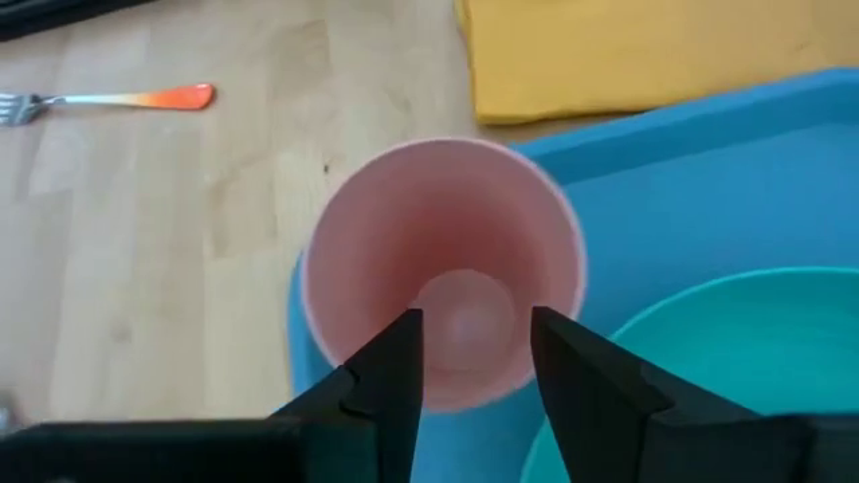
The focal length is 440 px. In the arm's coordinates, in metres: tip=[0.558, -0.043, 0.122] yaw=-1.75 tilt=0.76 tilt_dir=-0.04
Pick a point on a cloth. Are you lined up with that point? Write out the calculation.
Cloth: at (571, 58)
Spot straight below the gripper: (486, 373)
Gap right in the image ≈ 0.061 m
Gap up in the image ≈ 0.183 m
Image right, in the arm's axes = (cos(yaw), sin(yaw)) = (cos(-1.75), sin(-1.75)) = (-0.178, -0.984)
Image up, in the arm's axes = (-sin(yaw), cos(yaw)) = (0.984, -0.178)
Move = gap right * image right + gap up * image up = 0.061 * (-0.178, -0.984) + 0.183 * (0.984, -0.178) = (0.169, -0.093) m
New position = tip + move = (0.558, -0.043) + (0.169, -0.093) = (0.727, -0.136) m
Distance to move = sqrt(0.169^2 + (-0.093)^2) = 0.193 m
Lined up (within 0.02 m)? 0.193 >= 0.02, so no
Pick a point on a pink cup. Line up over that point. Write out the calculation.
Pink cup: at (446, 239)
Spot straight below the gripper: (486, 373)
Gap right in the image ≈ -0.011 m
Gap up in the image ≈ 0.043 m
Image right, in the arm's axes = (cos(yaw), sin(yaw)) = (cos(-1.75), sin(-1.75)) = (-0.178, -0.984)
Image up, in the arm's axes = (-sin(yaw), cos(yaw)) = (0.984, -0.178)
Move = gap right * image right + gap up * image up = -0.011 * (-0.178, -0.984) + 0.043 * (0.984, -0.178) = (0.044, 0.003) m
New position = tip + move = (0.558, -0.043) + (0.044, 0.003) = (0.602, -0.040) m
Distance to move = sqrt(0.044^2 + 0.003^2) = 0.044 m
Lined up to begin with (within 0.02 m)? 0.044 >= 0.02, so no
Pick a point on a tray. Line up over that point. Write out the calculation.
Tray: at (712, 181)
Spot straight below the gripper: (486, 373)
Gap right in the image ≈ 0.126 m
Gap up in the image ≈ 0.096 m
Image right, in the arm's axes = (cos(yaw), sin(yaw)) = (cos(-1.75), sin(-1.75)) = (-0.178, -0.984)
Image up, in the arm's axes = (-sin(yaw), cos(yaw)) = (0.984, -0.178)
Move = gap right * image right + gap up * image up = 0.126 * (-0.178, -0.984) + 0.096 * (0.984, -0.178) = (0.072, -0.141) m
New position = tip + move = (0.558, -0.043) + (0.072, -0.141) = (0.630, -0.184) m
Distance to move = sqrt(0.072^2 + (-0.141)^2) = 0.158 m
Lined up to begin with (within 0.02 m)? 0.158 >= 0.02, so no
